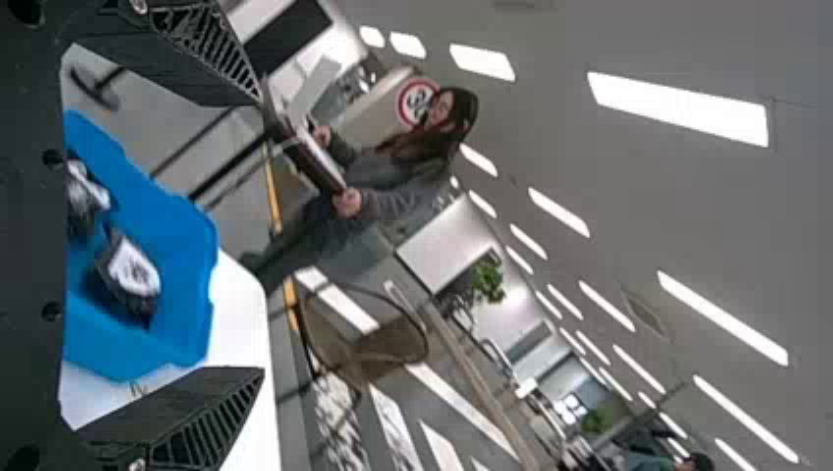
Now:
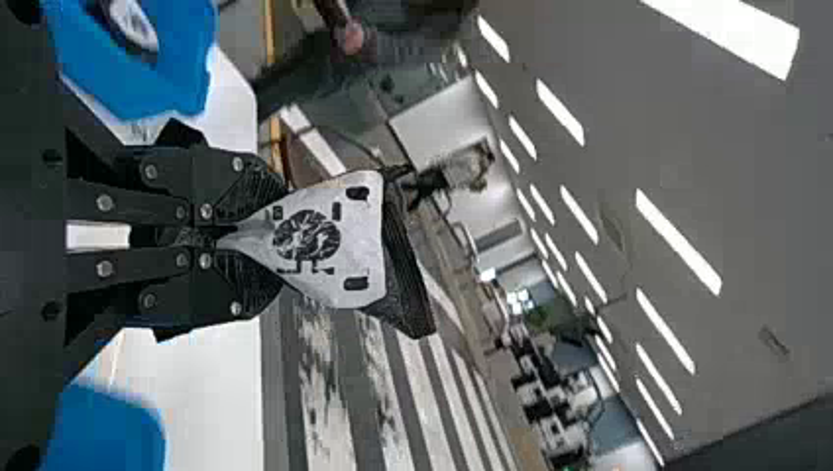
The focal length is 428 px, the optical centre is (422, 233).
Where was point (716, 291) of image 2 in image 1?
[783, 361]
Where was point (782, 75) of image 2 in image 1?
[764, 143]
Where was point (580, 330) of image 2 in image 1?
[646, 432]
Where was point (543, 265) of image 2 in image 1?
[583, 363]
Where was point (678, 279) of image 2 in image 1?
[735, 356]
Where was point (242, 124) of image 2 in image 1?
[252, 328]
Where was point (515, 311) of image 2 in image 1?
[568, 420]
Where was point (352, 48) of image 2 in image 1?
[351, 210]
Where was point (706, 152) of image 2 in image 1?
[715, 222]
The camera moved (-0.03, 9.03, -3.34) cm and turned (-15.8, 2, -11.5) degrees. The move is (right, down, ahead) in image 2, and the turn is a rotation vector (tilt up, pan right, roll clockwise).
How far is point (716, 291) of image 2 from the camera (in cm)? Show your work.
Same point in image 1: (783, 361)
Lens distortion: small
Without the rotation = (783, 361) rotated by (15.8, -2, 11.5) degrees = (719, 300)
Disparity in y = 300 - 291 = 9 px, too small to triangulate
Depth ~ 368.4 cm
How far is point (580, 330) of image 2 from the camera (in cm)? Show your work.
Same point in image 1: (646, 432)
Lens distortion: small
Without the rotation = (646, 432) rotated by (15.8, -2, 11.5) degrees = (580, 334)
Disparity in y = 334 - 330 = 4 px, too small to triangulate
Depth ~ 743.0 cm
